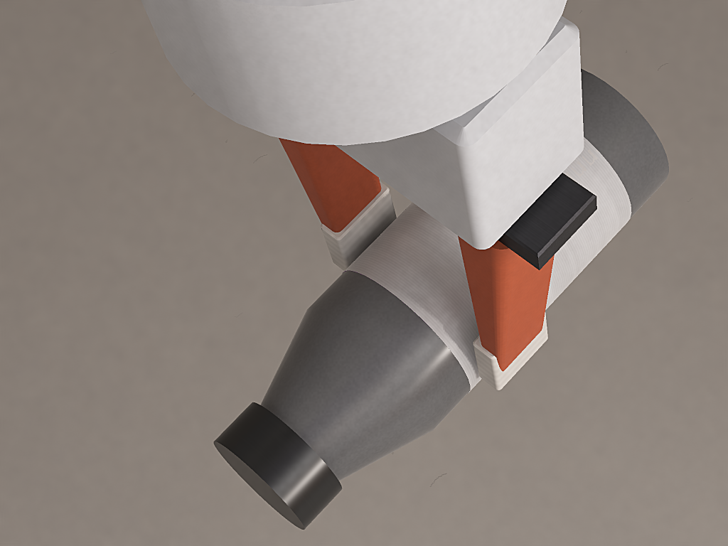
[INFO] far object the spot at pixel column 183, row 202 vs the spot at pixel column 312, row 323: the spot at pixel column 183, row 202
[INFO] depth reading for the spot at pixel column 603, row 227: 384 mm
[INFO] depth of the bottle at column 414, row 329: 363 mm
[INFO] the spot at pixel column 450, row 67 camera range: 242 mm
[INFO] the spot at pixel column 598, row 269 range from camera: 937 mm
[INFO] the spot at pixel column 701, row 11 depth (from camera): 1157 mm
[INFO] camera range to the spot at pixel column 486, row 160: 265 mm
